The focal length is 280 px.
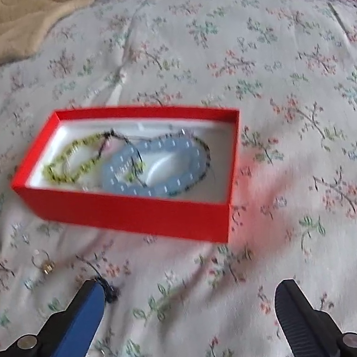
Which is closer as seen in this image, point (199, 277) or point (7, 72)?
point (199, 277)

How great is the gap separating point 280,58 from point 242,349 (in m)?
0.333

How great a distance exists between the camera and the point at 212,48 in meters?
0.351

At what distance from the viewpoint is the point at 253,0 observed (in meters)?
0.386

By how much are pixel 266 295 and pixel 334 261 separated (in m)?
0.060

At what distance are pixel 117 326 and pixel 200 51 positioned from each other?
1.104 ft

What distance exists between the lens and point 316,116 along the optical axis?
26.7 cm

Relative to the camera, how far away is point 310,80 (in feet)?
0.983

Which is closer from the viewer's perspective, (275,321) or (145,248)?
(275,321)

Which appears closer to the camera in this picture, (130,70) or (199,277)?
(199,277)

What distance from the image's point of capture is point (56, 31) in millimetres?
456

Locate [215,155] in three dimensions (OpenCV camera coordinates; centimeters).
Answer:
(2.8, -1.8, 21.7)

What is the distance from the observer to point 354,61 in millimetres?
299

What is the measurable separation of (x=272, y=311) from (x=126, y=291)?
4.28 inches

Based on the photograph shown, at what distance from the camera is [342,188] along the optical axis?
0.218 meters

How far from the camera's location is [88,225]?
23.8 centimetres

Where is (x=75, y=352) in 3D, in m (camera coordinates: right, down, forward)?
(-0.035, 0.056, 0.076)
